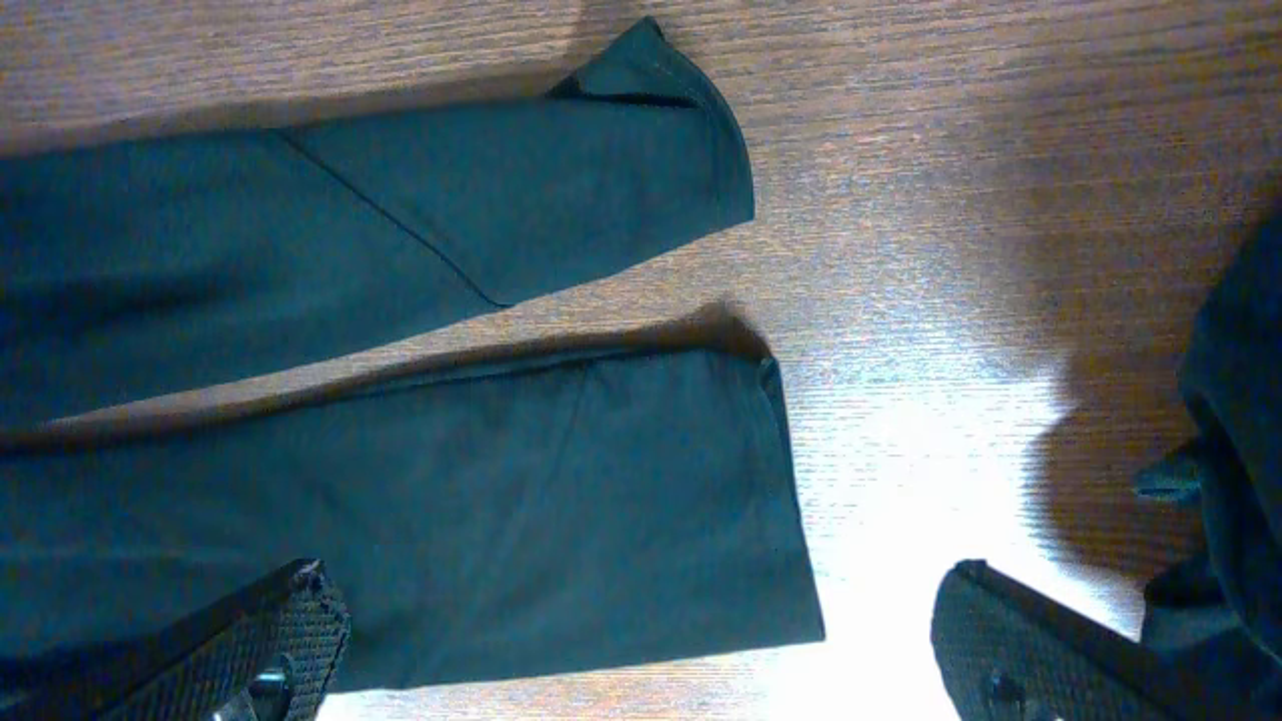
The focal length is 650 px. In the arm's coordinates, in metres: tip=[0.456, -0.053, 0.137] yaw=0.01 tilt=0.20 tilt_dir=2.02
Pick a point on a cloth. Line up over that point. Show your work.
Cloth: at (225, 257)
Where the gripper would land: (671, 359)
Offset right in the picture ≈ -0.163 m
Offset up in the picture ≈ 0.036 m
Picture right, in the arm's axes = (cos(yaw), sin(yaw)) = (cos(0.01), sin(0.01)) = (1.000, 0.010)
Picture up, in the arm's axes = (-sin(yaw), cos(yaw)) = (-0.010, 1.000)
Move = offset right × picture right + offset up × picture up = -0.163 × (1.000, 0.010) + 0.036 × (-0.010, 1.000) = (-0.163, 0.034) m
New position = tip + move = (0.456, -0.053) + (-0.163, 0.034) = (0.293, -0.019) m
Distance to move = √((-0.163)² + 0.034²) = 0.167 m
Already lined up (within 0.02 m)? 0.167 ≥ 0.02, so no
